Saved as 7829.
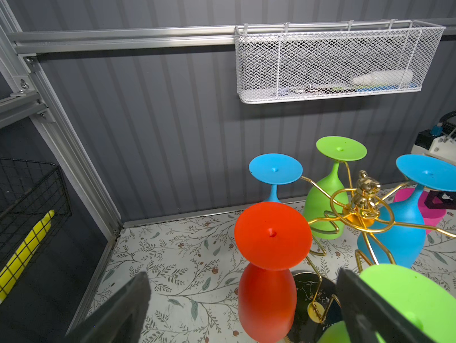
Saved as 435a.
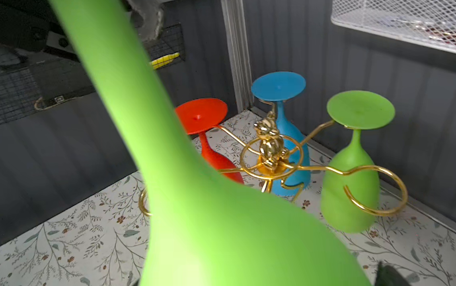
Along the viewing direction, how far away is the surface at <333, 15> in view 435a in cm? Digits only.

38.7

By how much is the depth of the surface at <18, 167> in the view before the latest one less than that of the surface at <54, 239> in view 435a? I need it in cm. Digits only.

24.9

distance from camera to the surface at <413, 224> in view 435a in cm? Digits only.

48.8

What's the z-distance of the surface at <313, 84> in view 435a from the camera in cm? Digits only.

66.8

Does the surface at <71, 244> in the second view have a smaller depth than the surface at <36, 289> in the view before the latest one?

No

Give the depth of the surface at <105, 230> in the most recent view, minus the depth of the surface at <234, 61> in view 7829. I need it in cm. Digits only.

19.5

